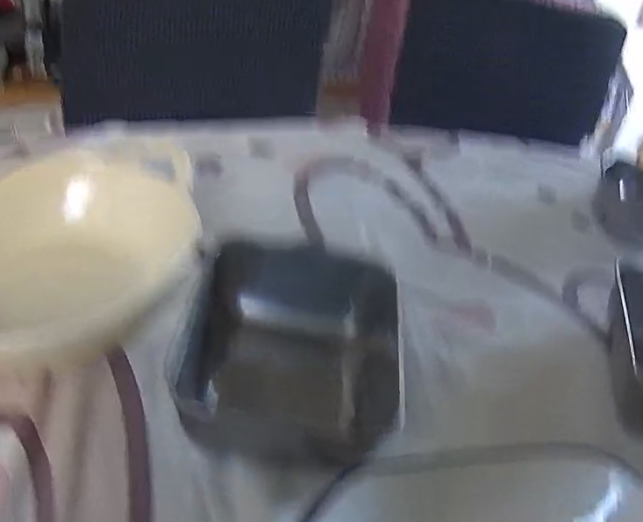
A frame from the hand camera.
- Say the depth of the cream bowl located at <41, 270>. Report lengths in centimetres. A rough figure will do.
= 42
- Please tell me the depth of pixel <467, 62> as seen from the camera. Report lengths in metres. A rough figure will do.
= 1.09
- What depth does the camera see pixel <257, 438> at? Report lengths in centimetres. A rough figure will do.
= 29
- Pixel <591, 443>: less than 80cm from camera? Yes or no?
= yes
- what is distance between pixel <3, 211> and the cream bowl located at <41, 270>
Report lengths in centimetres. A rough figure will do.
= 5
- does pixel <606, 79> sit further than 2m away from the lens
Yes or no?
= no
